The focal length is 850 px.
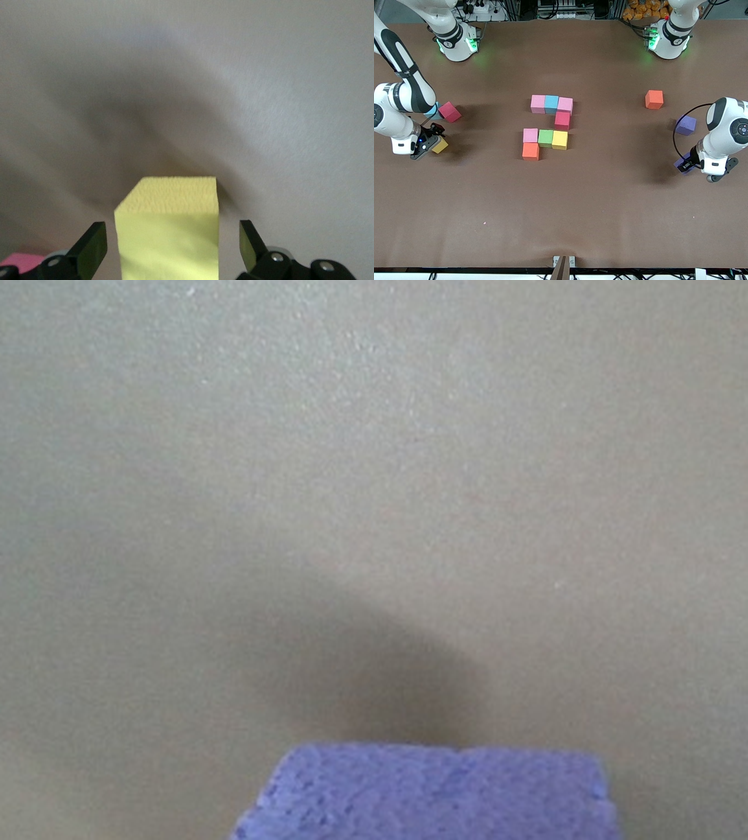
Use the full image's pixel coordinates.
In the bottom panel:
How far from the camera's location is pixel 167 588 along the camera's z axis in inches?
8.29

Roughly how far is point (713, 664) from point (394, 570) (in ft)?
0.26

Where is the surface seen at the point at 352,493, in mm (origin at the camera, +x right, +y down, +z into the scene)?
(-5, -15, 204)

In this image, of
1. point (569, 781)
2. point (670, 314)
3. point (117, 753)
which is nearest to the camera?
point (569, 781)

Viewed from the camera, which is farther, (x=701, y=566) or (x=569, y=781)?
(x=701, y=566)

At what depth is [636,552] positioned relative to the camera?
0.20m

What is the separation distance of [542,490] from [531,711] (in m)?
0.05

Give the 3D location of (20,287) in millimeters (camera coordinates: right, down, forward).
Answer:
(-79, -61, 212)

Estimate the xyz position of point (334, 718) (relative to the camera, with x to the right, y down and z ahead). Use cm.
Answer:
(-0.9, 3.9, 20.7)

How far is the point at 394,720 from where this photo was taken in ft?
0.67

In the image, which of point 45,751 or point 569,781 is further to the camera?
point 45,751

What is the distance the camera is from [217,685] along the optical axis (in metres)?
0.21

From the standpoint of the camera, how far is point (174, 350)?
20.8cm

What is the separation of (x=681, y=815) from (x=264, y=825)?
0.380 ft

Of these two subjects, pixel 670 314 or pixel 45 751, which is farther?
pixel 45 751

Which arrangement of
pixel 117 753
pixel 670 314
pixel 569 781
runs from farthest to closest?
pixel 117 753, pixel 670 314, pixel 569 781

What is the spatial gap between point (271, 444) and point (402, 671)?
0.06 metres

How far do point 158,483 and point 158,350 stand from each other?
0.100 feet

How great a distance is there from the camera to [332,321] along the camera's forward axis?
0.20 metres

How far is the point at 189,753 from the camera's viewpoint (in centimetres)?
21.2

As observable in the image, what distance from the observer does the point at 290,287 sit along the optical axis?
204mm

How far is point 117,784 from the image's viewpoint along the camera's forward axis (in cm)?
21.5
